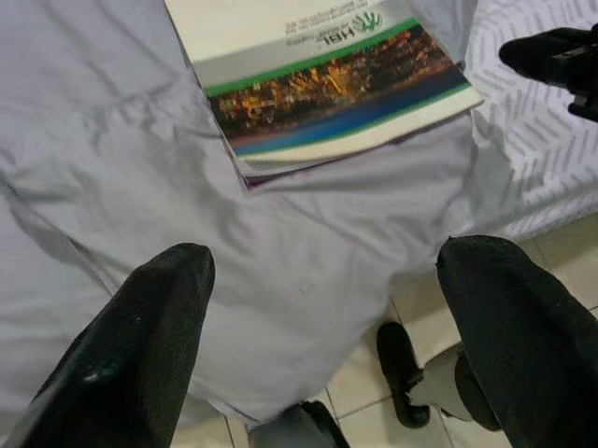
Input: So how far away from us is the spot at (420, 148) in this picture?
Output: Somewhere near 0.301 m.
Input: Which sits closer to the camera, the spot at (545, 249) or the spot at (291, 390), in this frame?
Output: The spot at (291, 390) is closer.
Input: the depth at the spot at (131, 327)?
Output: About 0.062 m.
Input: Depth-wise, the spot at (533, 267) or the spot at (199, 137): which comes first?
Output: The spot at (533, 267) is in front.
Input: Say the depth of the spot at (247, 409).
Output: 0.291 m from the camera.
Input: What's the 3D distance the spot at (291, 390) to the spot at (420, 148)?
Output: Approximately 0.217 m.
